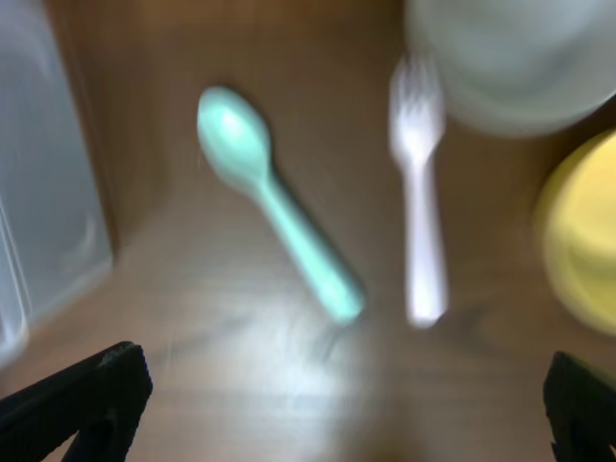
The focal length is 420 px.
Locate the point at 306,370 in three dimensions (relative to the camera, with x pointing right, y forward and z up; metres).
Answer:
(-0.001, 0.287, -0.095)

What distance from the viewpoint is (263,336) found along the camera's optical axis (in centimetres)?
28.4

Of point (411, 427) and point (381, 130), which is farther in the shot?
point (411, 427)

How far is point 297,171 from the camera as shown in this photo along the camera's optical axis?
10.06 inches

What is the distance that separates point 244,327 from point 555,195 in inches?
8.19

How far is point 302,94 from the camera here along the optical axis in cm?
24.5

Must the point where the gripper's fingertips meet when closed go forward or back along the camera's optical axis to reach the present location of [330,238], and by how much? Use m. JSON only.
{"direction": "forward", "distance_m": 0.168}

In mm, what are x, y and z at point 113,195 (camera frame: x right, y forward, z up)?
(-122, 271, 22)

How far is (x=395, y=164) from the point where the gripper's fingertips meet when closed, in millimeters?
177

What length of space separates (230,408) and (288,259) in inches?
4.70

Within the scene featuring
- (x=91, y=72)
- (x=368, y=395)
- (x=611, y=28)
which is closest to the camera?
(x=611, y=28)

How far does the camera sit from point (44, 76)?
25.7 centimetres

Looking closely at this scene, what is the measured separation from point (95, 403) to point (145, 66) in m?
0.220

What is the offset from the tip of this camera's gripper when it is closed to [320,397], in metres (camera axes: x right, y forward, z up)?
(0.002, 0.196, -0.081)

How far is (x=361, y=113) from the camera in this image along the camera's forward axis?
244 mm

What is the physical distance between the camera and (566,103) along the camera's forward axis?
230 millimetres

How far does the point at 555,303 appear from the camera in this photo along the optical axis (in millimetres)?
258

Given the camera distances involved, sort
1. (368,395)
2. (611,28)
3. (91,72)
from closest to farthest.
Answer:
(611,28), (91,72), (368,395)

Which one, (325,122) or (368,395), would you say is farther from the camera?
(368,395)

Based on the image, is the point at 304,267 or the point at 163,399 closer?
the point at 304,267

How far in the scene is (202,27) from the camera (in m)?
0.242

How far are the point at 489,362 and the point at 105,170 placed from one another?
0.912 feet

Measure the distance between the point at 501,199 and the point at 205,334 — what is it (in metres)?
0.211

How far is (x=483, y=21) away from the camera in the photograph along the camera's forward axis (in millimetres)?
225

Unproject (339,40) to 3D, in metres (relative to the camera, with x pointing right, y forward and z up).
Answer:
(0.018, 0.236, 0.109)

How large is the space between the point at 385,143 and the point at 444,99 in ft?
0.138

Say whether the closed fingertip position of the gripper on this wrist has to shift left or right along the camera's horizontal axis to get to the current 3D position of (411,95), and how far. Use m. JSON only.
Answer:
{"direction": "right", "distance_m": 0.052}
